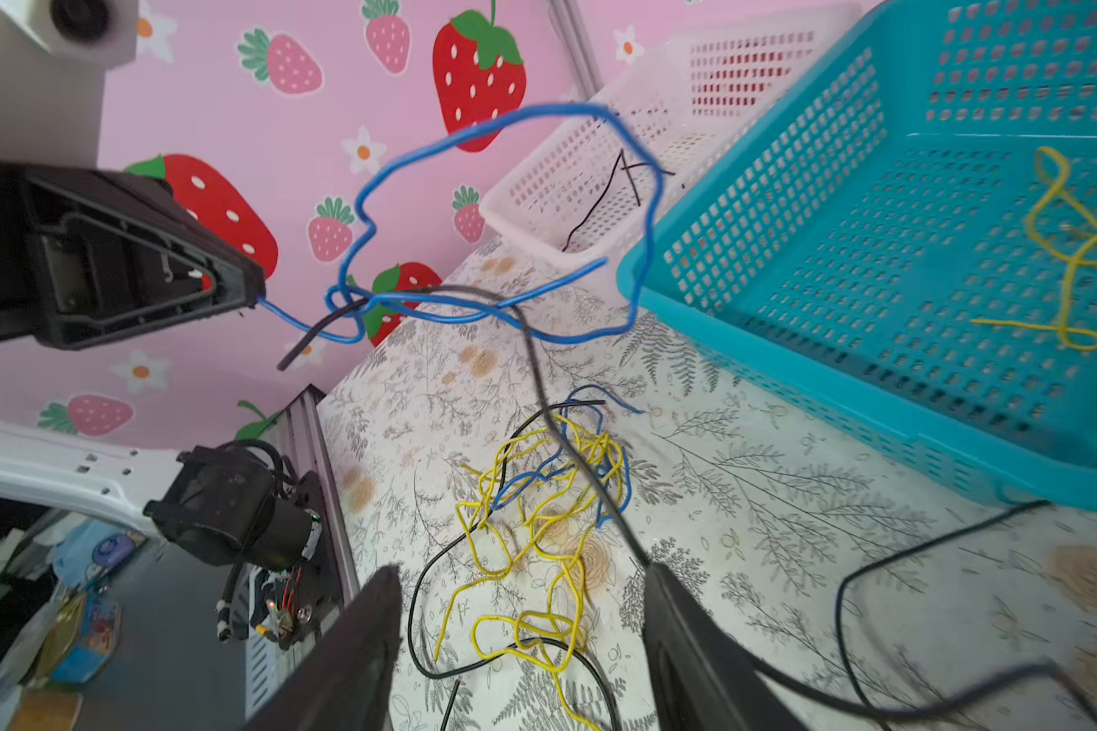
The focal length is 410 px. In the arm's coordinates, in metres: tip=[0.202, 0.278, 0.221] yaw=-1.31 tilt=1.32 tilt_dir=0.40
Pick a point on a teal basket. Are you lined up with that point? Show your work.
Teal basket: at (840, 247)
Spot straight below the gripper: (699, 723)
Offset right in the image ≈ 0.209 m
Offset up in the image ≈ 0.273 m
Image right, in the arm's axes = (cos(yaw), sin(yaw)) = (cos(-1.31), sin(-1.31)) = (0.258, -0.966)
Image up, in the arm's axes = (-sin(yaw), cos(yaw)) = (0.966, 0.258)
Move = offset right × image right + offset up × image up = 0.209 × (0.258, -0.966) + 0.273 × (0.966, 0.258) = (0.318, -0.131) m
Target = tip + move = (0.202, 0.278) + (0.318, -0.131) = (0.520, 0.147) m
Length of the move = √(0.318² + (-0.131)²) = 0.344 m
Lined up (within 0.02 m)? 0.344 ≥ 0.02, so no
